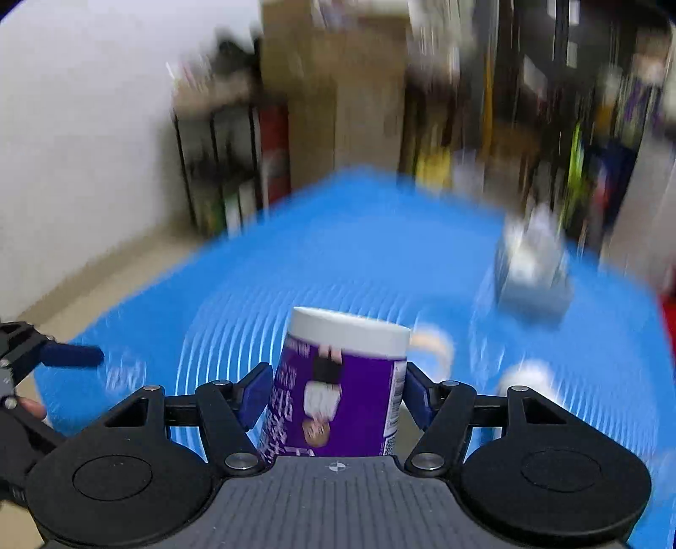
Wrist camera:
Question: Which of the spot at pixel (524, 109) and the purple cup at (338, 400) is the camera farther from?
[A] the spot at pixel (524, 109)
[B] the purple cup at (338, 400)
Answer: A

Question: Depth to the spot at pixel (203, 264), please.
[A] 646 mm
[B] 395 mm
Answer: B

Question: How far does the camera sit from the spot at pixel (136, 245)?
[A] 427 mm
[B] 1198 mm
[C] 255 mm
[D] 715 mm
Answer: B

Question: Distance of the spot at pixel (231, 213) from the lens?
[A] 547 mm
[B] 1112 mm
[C] 270 mm
[D] 2258 mm
Answer: B

Question: i need the depth for the spot at pixel (428, 392)
[A] 99 mm
[B] 69 mm
[C] 48 mm
[D] 143 mm
Answer: A

Question: Please tell me the depth of the spot at pixel (355, 48) as seen from the camera.
[A] 1070 mm
[B] 762 mm
[C] 544 mm
Answer: B

Question: How much distance separates the camera from the spot at pixel (266, 267)?
[A] 390 mm
[B] 43 mm
[C] 90 mm
[D] 187 mm
Answer: A

Question: how far is the purple cup at (338, 400) from the spot at pixel (203, 264) in real life
[A] 350 mm
[B] 1680 mm
[C] 160 mm
[D] 767 mm
Answer: A

